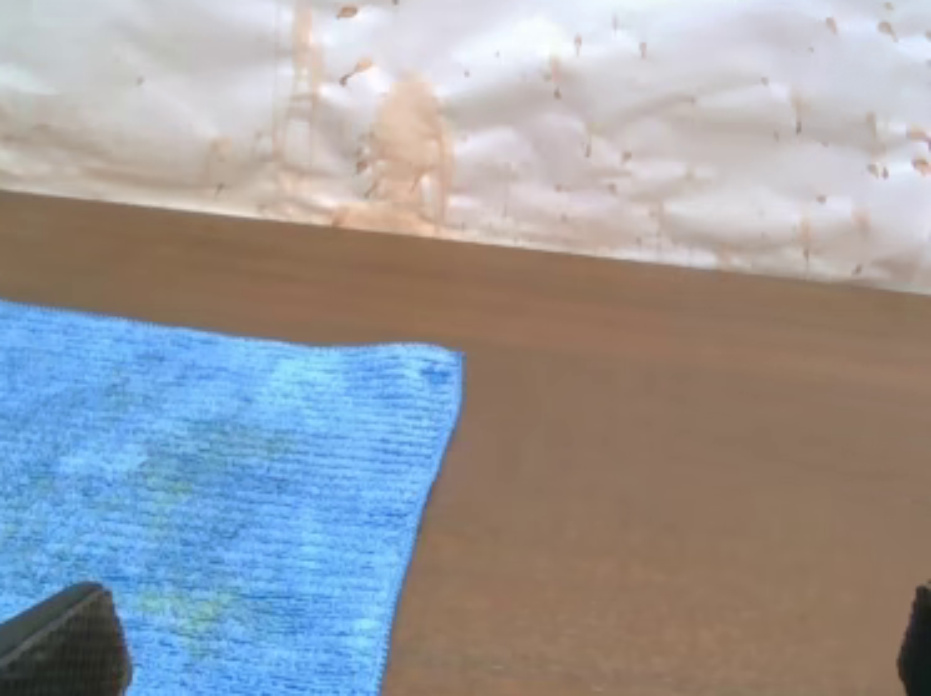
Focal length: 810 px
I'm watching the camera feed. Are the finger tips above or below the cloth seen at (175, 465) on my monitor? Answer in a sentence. In the 2D image, the finger tips are below the cloth seen at (175, 465).
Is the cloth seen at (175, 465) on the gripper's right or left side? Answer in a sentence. To reach the cloth seen at (175, 465), the hand has to go left.
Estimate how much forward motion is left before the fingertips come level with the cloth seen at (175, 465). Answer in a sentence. Only counting the approach direction, the cloth seen at (175, 465) is forward of the fingertip plane by 22.4 cm.
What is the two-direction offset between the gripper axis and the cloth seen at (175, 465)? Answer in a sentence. Aligning the claw with the cloth seen at (175, 465) in gripper coordinates takes 16.1 cm left and 14.5 cm down.
